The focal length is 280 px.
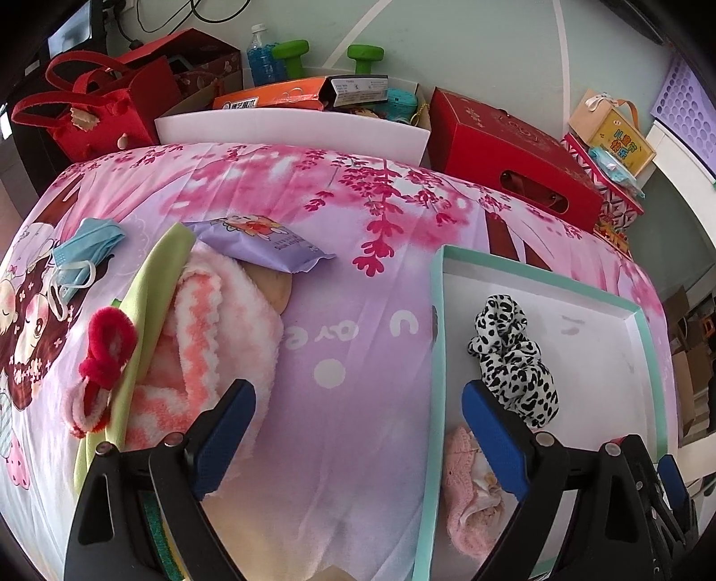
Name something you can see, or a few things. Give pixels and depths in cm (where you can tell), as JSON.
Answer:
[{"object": "leopard-print fabric scrunchie", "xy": [510, 353], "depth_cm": 15.7}, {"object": "pink-and-white striped fluffy towel", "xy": [210, 340], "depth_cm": 12.6}, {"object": "shallow teal-rimmed white tray", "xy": [595, 358]}]

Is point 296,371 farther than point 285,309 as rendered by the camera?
No

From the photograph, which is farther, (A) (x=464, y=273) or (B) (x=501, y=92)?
(B) (x=501, y=92)

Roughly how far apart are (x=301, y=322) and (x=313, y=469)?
0.304 ft

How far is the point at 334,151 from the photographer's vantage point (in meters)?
0.30

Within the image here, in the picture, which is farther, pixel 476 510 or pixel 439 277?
pixel 439 277

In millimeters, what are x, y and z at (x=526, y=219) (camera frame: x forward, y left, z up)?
(275, -205, 107)

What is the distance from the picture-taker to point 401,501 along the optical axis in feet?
0.42

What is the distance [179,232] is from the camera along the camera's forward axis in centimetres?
14.3

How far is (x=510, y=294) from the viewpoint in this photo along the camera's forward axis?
8.36 inches

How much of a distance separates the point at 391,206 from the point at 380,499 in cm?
23.6

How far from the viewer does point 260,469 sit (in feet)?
0.42

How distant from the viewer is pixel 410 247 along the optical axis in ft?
0.73

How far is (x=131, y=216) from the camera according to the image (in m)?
0.20

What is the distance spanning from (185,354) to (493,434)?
138 millimetres

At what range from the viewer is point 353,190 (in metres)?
0.25

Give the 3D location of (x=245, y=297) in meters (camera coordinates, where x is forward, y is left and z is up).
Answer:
(0.154, 0.066, 0.006)

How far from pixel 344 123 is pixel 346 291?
0.755 ft
